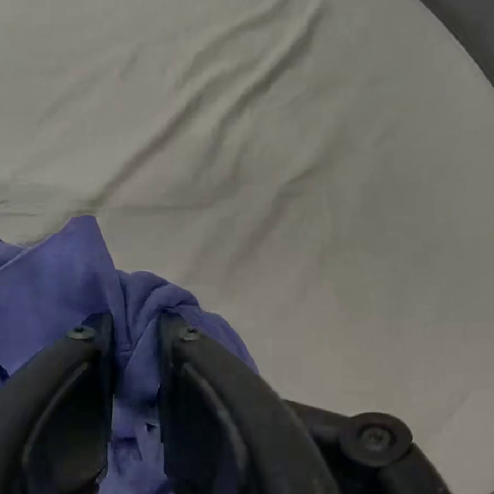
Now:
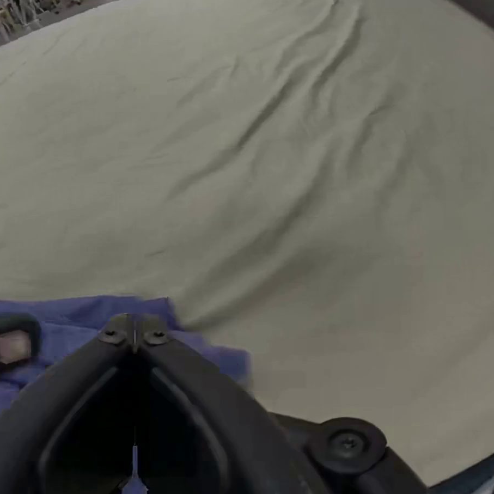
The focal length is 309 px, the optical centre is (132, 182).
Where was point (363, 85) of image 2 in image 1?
[296, 122]
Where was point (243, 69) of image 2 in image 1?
[138, 68]
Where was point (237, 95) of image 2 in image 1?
[117, 112]
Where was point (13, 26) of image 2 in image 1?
out of view
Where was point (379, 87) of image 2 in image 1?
[319, 131]
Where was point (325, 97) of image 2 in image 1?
[237, 136]
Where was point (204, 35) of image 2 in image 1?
[112, 4]
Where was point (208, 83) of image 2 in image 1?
[88, 85]
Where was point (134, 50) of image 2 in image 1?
[26, 17]
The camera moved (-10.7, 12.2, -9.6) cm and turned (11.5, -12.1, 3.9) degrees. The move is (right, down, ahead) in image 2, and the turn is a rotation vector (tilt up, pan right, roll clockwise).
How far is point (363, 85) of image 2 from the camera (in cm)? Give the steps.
Match in image 1: (296, 122)
Lens distortion: too large to triangulate
Estimated depth ≈ 36.2 cm
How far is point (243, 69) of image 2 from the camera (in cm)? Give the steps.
Match in image 1: (138, 68)
Lens distortion: too large to triangulate
Estimated depth ≈ 48.9 cm
